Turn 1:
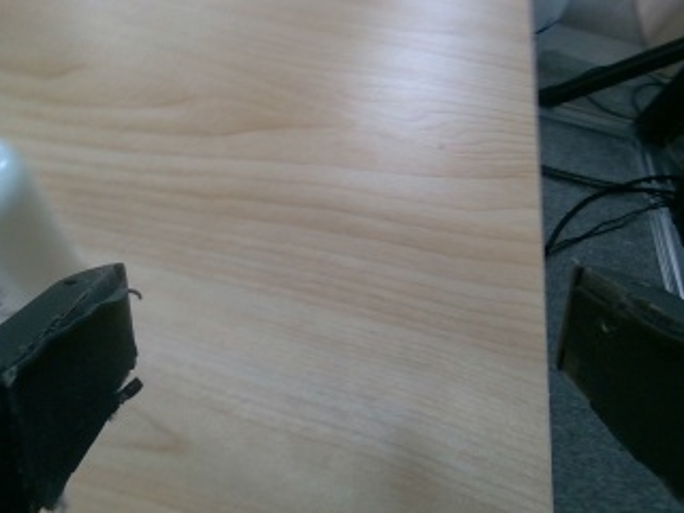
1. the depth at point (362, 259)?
~15.9 centimeters
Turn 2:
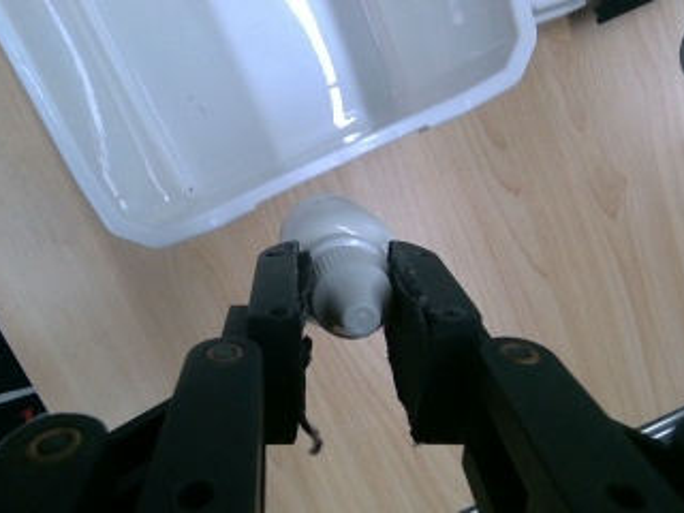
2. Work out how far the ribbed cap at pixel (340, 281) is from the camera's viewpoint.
~9.5 centimeters
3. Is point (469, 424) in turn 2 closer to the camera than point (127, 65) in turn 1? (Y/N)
Y
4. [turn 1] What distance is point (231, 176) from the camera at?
~17.0 centimeters
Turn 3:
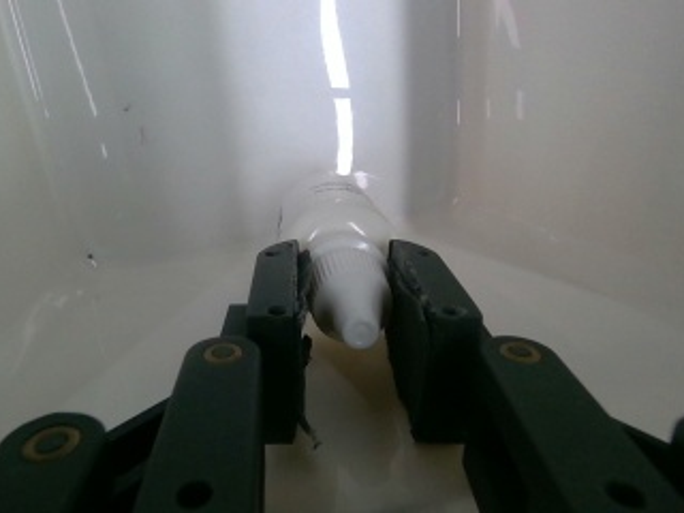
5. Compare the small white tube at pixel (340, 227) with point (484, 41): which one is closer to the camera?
the small white tube at pixel (340, 227)
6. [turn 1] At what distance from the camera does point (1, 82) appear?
~17.7 centimeters
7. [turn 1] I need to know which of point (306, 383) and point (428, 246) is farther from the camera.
point (428, 246)
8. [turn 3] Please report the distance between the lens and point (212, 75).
~15.7 centimeters
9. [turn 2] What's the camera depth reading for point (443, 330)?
~7.8 centimeters
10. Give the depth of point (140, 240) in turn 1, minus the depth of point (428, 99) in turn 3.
-2.9 centimeters
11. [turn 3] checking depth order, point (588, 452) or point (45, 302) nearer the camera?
point (588, 452)
